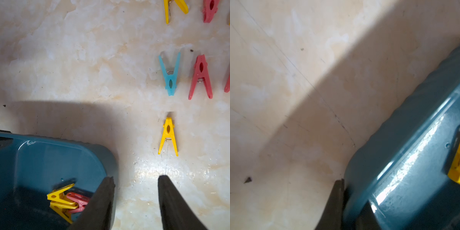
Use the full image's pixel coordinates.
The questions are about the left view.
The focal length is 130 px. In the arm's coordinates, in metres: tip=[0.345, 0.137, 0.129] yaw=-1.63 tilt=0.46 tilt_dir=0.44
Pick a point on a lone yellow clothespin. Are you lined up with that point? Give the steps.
Lone yellow clothespin: pixel (168, 136)
Going straight down, the gripper lands at: (151, 141)
Gap right in the image ≈ 0.026 m
Gap up in the image ≈ 0.013 m
Image right, in the arm's axes = (cos(yaw), sin(yaw)) = (cos(-1.63), sin(-1.63)) = (-0.059, -0.998)
Image up, in the arm's axes = (-sin(yaw), cos(yaw)) = (0.998, -0.059)
Move = gap right · image right + gap up · image up = 0.026 · (-0.059, -0.998) + 0.013 · (0.998, -0.059) = (0.011, -0.027) m
Target = tip + move = (0.345, 0.137) + (0.011, -0.027) = (0.356, 0.110) m
Length of the move = √(0.011² + (-0.027)²) = 0.029 m
Lined up (within 0.02 m)? 0.029 ≥ 0.02, so no
